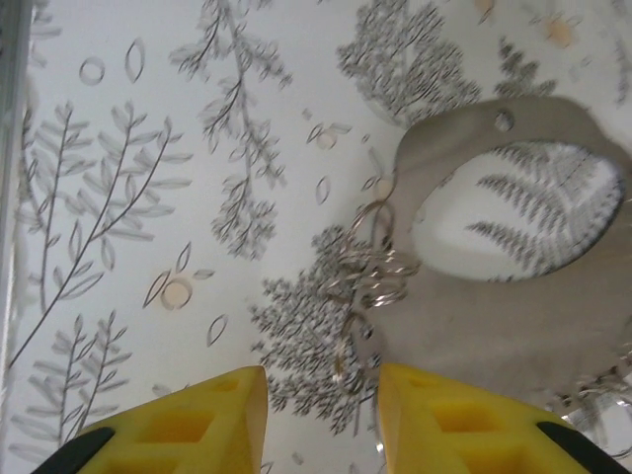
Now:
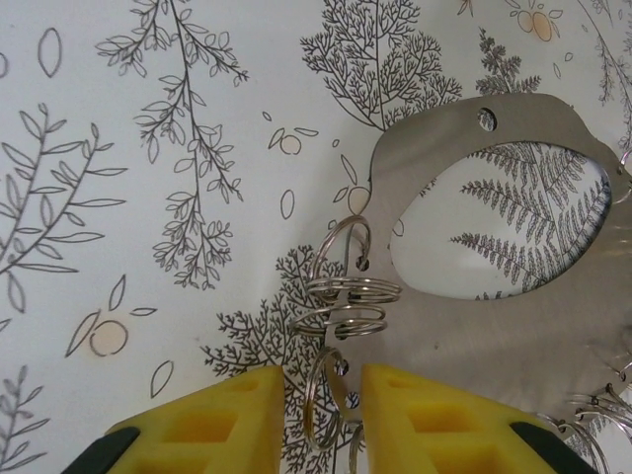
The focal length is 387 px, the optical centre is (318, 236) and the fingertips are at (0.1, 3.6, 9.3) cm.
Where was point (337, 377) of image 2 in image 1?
[362, 339]
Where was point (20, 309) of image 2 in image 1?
[110, 266]
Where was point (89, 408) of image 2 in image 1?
[160, 349]
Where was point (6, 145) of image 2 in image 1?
[100, 137]
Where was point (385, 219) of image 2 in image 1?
[408, 206]
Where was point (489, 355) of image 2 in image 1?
[499, 333]
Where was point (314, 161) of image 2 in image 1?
[346, 154]
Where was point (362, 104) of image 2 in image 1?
[389, 105]
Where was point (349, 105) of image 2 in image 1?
[377, 105]
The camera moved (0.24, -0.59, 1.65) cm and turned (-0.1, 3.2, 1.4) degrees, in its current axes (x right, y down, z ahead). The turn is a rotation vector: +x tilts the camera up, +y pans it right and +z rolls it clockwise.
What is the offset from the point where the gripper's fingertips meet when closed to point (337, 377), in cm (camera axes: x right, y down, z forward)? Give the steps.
In image 1: (362, 339)
Lens distortion: small
Corrected for the turn = (362, 339) rotated by (0.1, -3.2, -1.4) degrees = (343, 337)
Parallax in y = 337 - 377 = -40 px
Pixels from centre = 337 - 236 = 101 px
Depth = (focal length × move down - pixels from centre × move ahead) / parallax = (387 × (-0.59) - 101 × 1.65) / (-40) = (-228.33 - 166.65) / (-40) = -394.98 / (-40) = 9.9 cm
Right of the camera = (x - centre x) × depth / focal length = (337 - 318) × 9.9 / 387 = 0.5 cm
Down from the camera = (y - centre y) × depth / focal length = (377 - 236) × 9.9 / 387 = 3.6 cm
Offset = (right, down, depth) - fingertips = (0.5, 3.6, 9.9) - (0.1, 3.6, 9.3) = (0.4, 0.0, 0.6) cm
Between the fingers? yes
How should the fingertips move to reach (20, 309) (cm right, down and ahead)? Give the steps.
In image 1: (110, 266)
Lens distortion: small
Corrected for the turn = (110, 266) rotated by (0.1, -3.2, -1.4) degrees = (82, 272)
Parallax in x = 82 - 20 = 62 px
Pixels from centre = 82 - 318 = -236 px
Depth = (focal length × move right - pixels from centre × move ahead) / parallax = (387 × 0.24 - (-236) × 1.65) / 62 = (92.88 - (-389.4)) / 62 = 482.28 / 62 = 7.8 cm
Right of the camera = (x - centre x) × depth / focal length = (20 - 318) × 7.8 / 387 = -6.0 cm
Down from the camera = (y - centre y) × depth / focal length = (309 - 236) × 7.8 / 387 = 1.5 cm
Offset = (right, down, depth) - fingertips = (-6.0, 1.5, 7.8) - (0.1, 3.6, 9.3) = (-6.1, -2.1, -1.5) cm
Between the fingers? no
